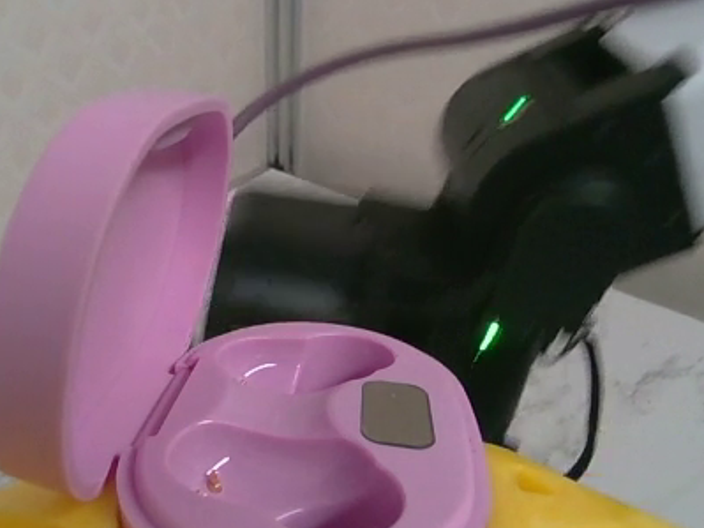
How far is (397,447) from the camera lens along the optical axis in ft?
0.261

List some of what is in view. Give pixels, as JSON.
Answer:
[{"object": "case", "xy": [302, 527]}]

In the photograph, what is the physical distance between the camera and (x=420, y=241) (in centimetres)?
24.5

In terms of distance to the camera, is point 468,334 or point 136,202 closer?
point 136,202

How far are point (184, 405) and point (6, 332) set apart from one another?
0.030 metres

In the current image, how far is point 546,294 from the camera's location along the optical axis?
20.7cm

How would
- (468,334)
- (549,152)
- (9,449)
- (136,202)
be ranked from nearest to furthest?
(9,449) < (136,202) < (549,152) < (468,334)

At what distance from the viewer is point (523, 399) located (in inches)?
22.89

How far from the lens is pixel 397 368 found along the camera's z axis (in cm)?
9.9

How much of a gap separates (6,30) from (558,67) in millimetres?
518

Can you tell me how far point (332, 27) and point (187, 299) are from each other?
0.817 metres

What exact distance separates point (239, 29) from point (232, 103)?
0.090 metres

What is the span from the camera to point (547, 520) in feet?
0.247

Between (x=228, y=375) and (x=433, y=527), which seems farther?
(x=228, y=375)

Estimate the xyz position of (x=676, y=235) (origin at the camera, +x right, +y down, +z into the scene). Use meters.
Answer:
(0.097, -0.008, 0.214)

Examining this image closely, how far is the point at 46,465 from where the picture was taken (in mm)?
64

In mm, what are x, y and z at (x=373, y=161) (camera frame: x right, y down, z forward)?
(26, -133, 914)

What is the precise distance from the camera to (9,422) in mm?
62
